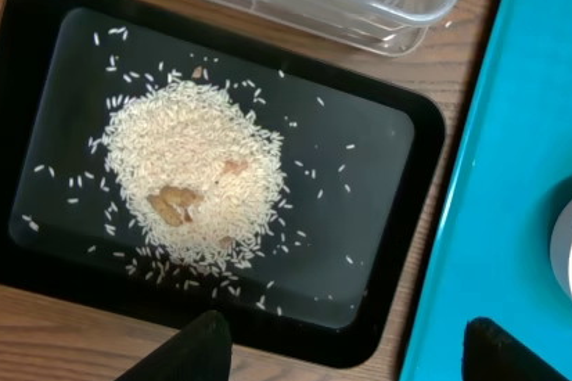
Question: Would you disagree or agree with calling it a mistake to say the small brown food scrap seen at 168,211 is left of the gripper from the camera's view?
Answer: Disagree

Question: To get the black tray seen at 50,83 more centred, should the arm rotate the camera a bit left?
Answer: Yes

